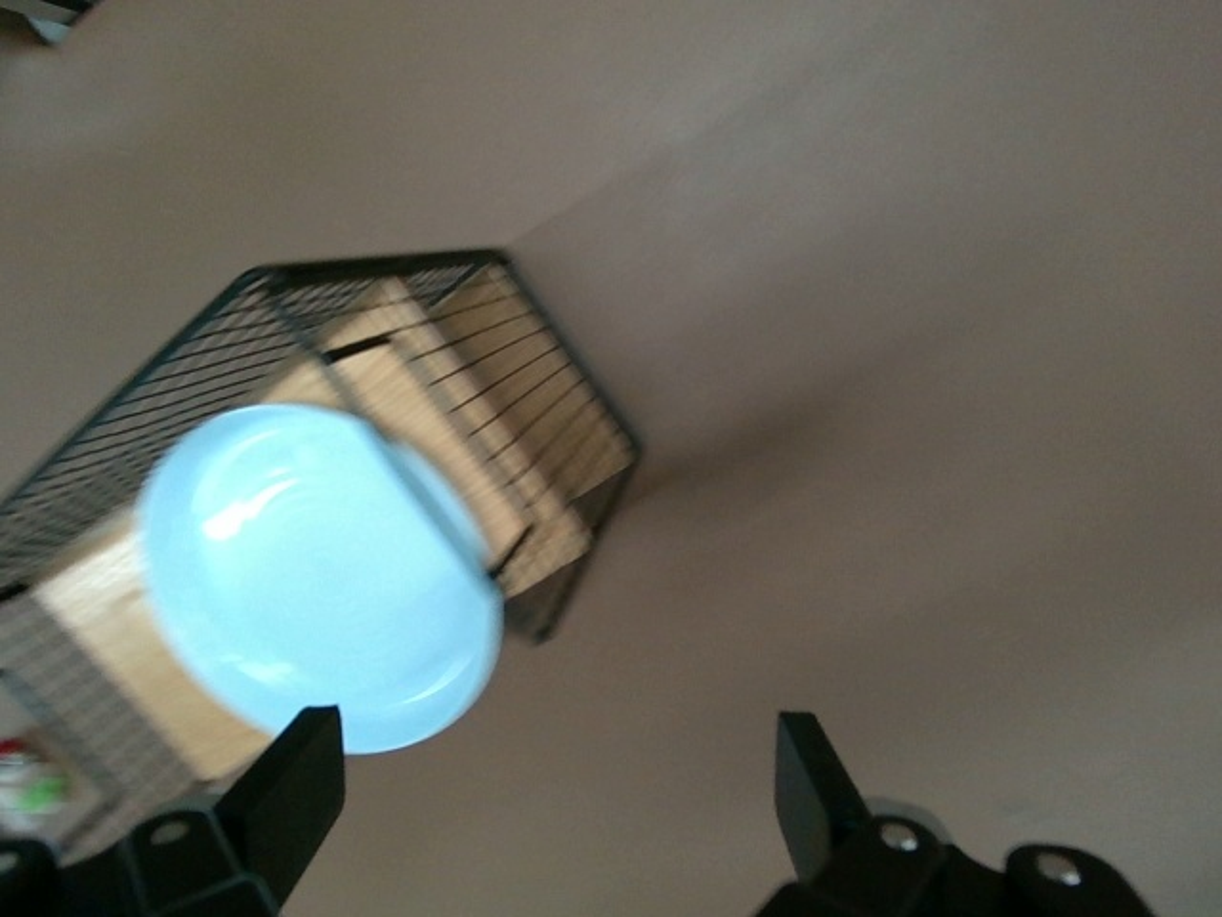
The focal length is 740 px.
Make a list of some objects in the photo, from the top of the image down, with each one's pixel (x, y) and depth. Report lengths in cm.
black wire rack: [466, 331]; 36.7 cm
light blue plate: [296, 556]; 35.1 cm

